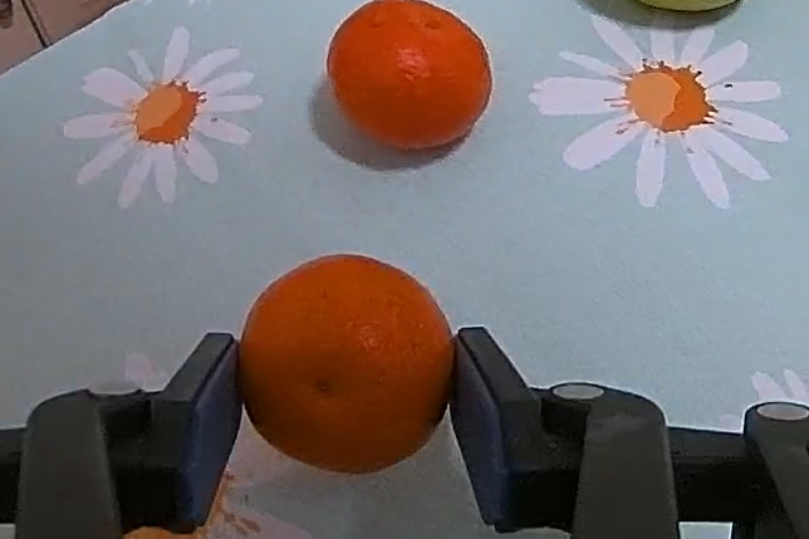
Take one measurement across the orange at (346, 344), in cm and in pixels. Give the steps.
Real span ≈ 3.5 cm
Edge pixels: (346, 255), (346, 471)
Apparent span = 471 - 255 = 216 px
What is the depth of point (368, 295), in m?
0.14
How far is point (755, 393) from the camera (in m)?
0.18
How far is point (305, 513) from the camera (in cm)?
17.8
